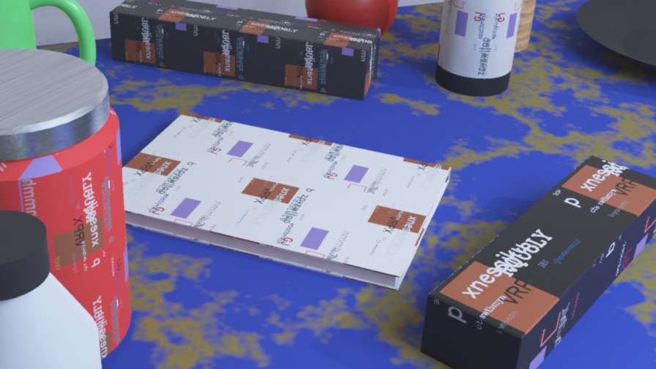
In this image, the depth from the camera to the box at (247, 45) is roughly 28 in.
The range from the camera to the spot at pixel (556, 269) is 18 in.
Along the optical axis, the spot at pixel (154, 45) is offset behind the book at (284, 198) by 6 in.
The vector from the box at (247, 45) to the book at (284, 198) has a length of 7 in.
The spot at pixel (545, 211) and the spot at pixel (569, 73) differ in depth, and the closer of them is the spot at pixel (545, 211).
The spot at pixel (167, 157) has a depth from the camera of 23 in.
